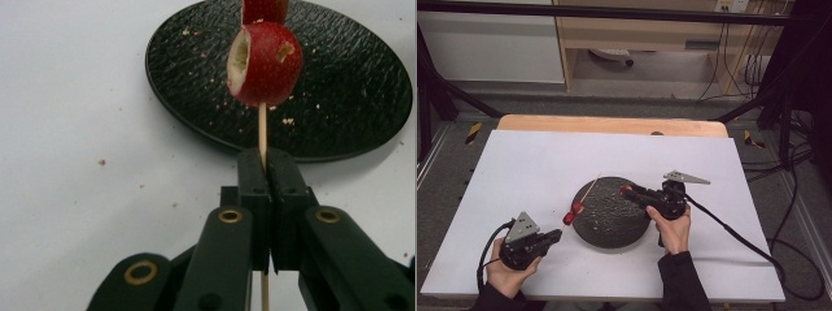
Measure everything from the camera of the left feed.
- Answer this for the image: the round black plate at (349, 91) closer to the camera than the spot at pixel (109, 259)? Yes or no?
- no
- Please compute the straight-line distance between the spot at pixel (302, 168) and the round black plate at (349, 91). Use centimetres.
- That's roughly 8.4 centimetres.
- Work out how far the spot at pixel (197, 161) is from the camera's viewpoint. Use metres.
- Depth: 0.187 metres.
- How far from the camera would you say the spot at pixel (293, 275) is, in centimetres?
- It's about 14.0 centimetres away.
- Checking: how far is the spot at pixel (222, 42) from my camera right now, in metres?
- The spot at pixel (222, 42) sits about 0.250 metres away.
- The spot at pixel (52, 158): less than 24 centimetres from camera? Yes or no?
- yes
